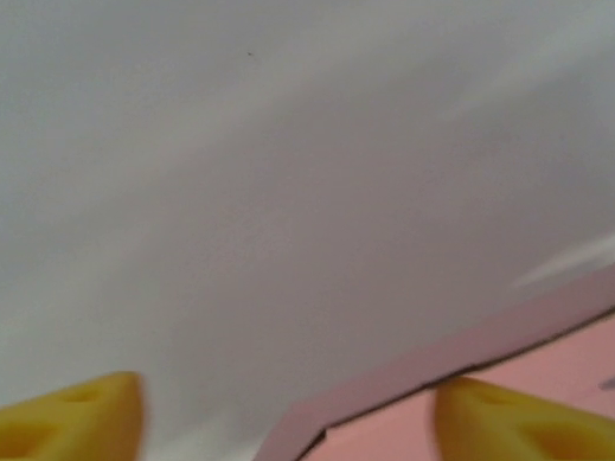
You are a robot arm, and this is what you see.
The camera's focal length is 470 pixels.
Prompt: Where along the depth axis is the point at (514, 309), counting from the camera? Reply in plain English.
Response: Roughly 26.8 cm from the viewpoint.

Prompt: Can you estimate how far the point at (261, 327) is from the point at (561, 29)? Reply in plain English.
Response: Around 27.1 cm.

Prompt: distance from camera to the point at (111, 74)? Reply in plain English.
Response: The depth is 30.1 cm.

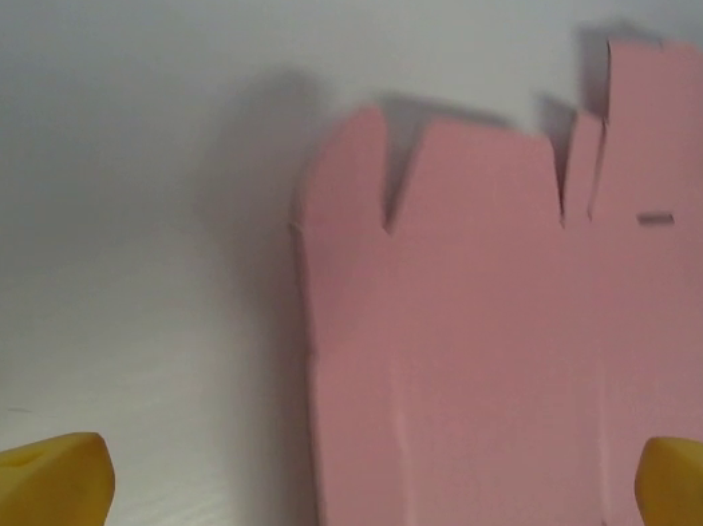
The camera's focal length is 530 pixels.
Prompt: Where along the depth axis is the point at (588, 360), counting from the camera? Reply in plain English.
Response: Roughly 24.2 cm from the viewpoint.

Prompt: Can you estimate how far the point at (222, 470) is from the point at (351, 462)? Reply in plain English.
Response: Around 3.8 cm.

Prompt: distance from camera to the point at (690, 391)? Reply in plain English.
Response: The depth is 29.8 cm.

